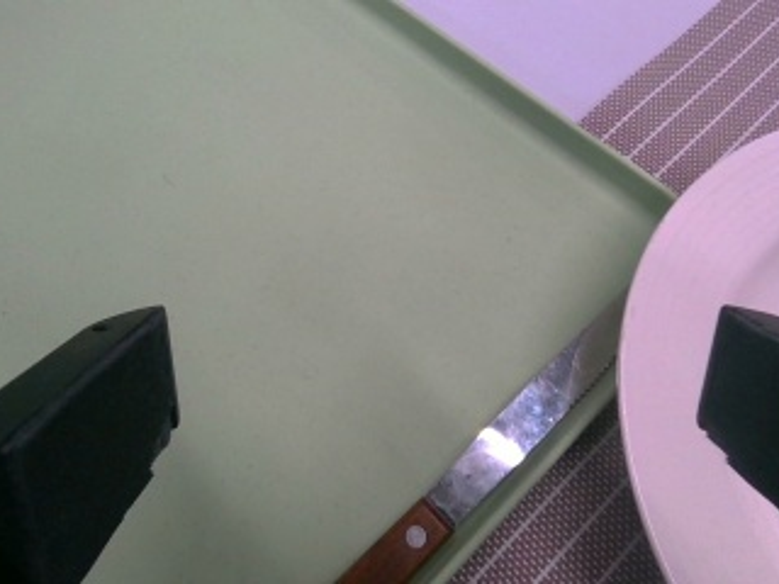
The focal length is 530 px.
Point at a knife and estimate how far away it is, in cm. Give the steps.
Pixel: (548, 395)
Opposite edges: (478, 434), (513, 468)
Size in pixels = √((513 - 478)² + (468 - 434)²) = 49 px
Real size ≈ 1.5 cm
Distance from the camera = focal length × real size / size in pixels = 530 × 1.5 / 49 = 16.2 cm
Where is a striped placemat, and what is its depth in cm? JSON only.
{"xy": [775, 64], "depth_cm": 22.7}
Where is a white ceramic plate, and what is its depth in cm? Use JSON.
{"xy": [775, 242], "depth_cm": 16.5}
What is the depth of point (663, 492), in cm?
13.6
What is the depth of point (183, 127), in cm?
22.7
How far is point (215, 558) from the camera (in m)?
0.163
